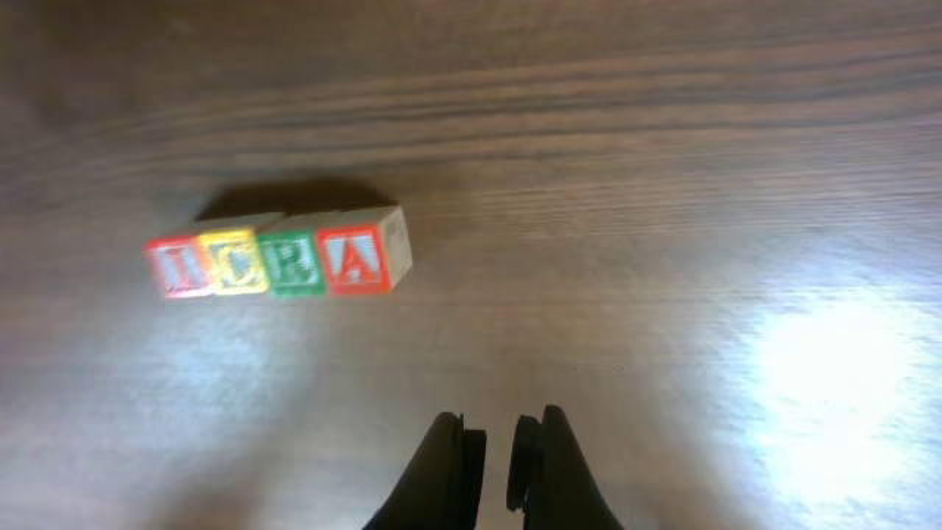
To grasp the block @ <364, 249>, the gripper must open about four centimetres.
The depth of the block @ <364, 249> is twenty centimetres.
